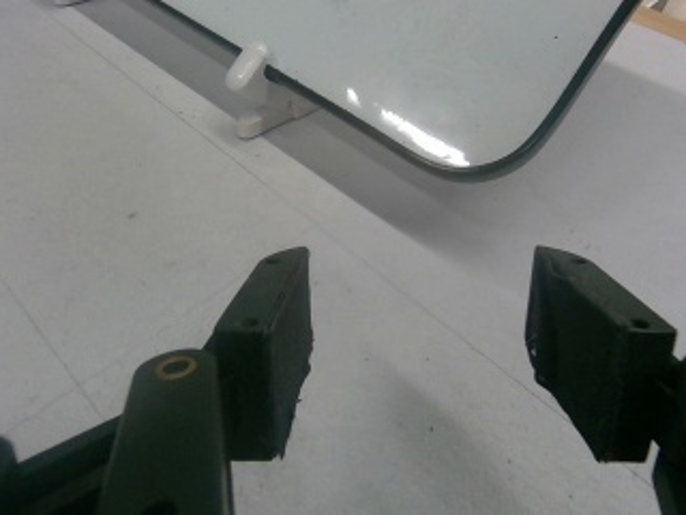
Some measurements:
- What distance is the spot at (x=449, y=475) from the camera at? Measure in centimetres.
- Approximately 12.5 cm.
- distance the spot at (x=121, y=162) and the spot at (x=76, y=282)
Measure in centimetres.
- Approximately 6.1 cm.
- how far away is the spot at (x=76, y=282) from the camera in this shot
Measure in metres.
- Approximately 0.163 m.
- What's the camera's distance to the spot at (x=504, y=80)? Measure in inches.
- Approximately 6.0 in.
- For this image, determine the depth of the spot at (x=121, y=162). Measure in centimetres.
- Approximately 20.1 cm.
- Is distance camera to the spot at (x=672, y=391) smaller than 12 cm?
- Yep.
